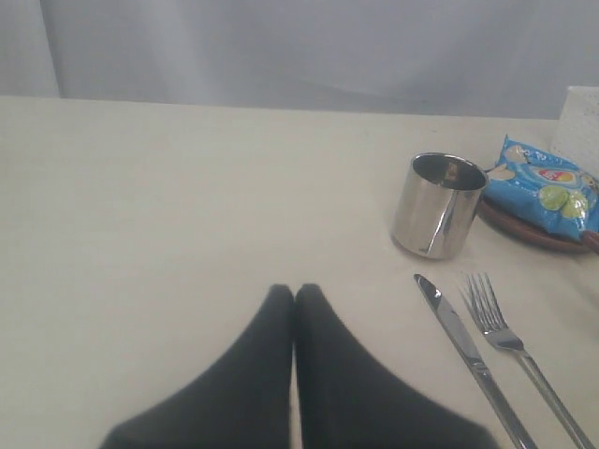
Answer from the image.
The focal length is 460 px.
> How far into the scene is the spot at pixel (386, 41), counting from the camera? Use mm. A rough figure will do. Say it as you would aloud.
Nine hundred one millimetres.
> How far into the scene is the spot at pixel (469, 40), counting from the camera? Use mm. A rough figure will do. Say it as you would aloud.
Nine hundred thirty-four millimetres.
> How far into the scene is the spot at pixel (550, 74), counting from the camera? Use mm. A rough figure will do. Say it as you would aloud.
One thousand nine millimetres.
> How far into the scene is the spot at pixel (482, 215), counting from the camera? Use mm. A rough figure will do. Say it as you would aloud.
Four hundred ninety-two millimetres.
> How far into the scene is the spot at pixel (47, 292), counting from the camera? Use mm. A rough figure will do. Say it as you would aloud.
Three hundred thirty-seven millimetres.
